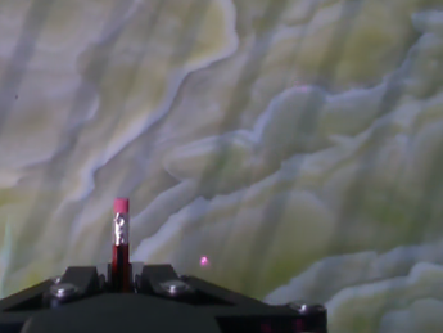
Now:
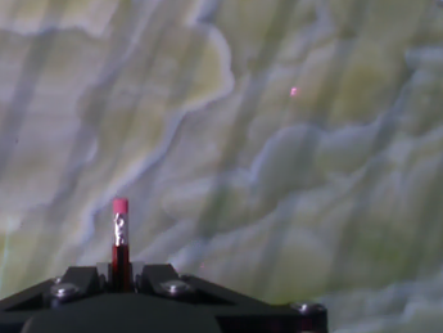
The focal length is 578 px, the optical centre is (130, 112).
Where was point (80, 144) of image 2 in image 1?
[80, 101]
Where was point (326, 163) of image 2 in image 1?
[330, 125]
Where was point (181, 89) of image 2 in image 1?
[184, 47]
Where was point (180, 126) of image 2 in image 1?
[182, 85]
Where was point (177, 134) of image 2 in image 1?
[179, 92]
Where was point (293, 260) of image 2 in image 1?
[296, 222]
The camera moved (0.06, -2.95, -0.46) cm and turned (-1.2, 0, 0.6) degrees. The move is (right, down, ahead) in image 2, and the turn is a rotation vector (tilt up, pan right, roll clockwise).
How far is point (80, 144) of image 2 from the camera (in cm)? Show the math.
Same point in image 1: (80, 101)
Lens distortion: small
Corrected for the turn = (80, 101) rotated by (1.2, 0, -0.6) degrees = (80, 89)
Disparity in y = 89 - 144 = -55 px
Pixels from centre = 89 - 112 = -23 px
Depth = (focal length * move down - pixels from centre * move ahead) / disparity = (578 * (-2.95) - (-23) * (-0.46)) / (-55) = (-1705.1 - 10.58) / (-55) = -1715.68 / (-55) = 31.2 cm
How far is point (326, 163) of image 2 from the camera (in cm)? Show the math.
Same point in image 1: (330, 125)
Lens distortion: small
Corrected for the turn = (330, 125) rotated by (1.2, 0, -0.6) degrees = (330, 111)
Disparity in y = 111 - 163 = -52 px
Pixels from centre = 111 - 112 = -1 px
Depth = (focal length * move down - pixels from centre * move ahead) / disparity = (578 * (-2.95) - (-1) * (-0.46)) / (-52) = (-1705.1 - 0.46) / (-52) = -1705.56 / (-52) = 32.8 cm
